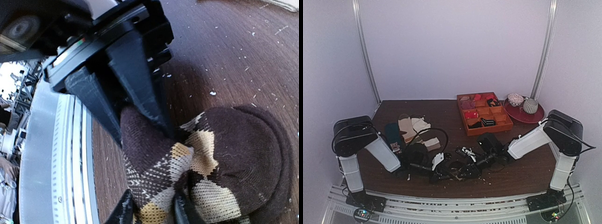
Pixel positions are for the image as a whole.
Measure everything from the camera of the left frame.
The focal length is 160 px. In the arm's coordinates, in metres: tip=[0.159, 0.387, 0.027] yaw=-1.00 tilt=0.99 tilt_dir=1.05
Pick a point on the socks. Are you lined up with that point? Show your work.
Socks: at (224, 159)
Spot straight below the gripper: (154, 196)
Offset right in the picture ≈ 0.046 m
Offset up in the picture ≈ 0.019 m
Picture right, in the arm's axes = (cos(yaw), sin(yaw)) = (cos(-1.00), sin(-1.00)) = (0.540, -0.841)
Picture up, in the arm's axes = (-sin(yaw), cos(yaw)) = (0.841, 0.540)
Move = offset right · picture right + offset up · picture up = 0.046 · (0.540, -0.841) + 0.019 · (0.841, 0.540) = (0.041, -0.028) m
New position = tip + move = (0.159, 0.387) + (0.041, -0.028) = (0.200, 0.359) m
Distance to move = √(0.041² + (-0.028)²) = 0.050 m
Lined up (within 0.02 m)? 0.050 ≥ 0.02, so no
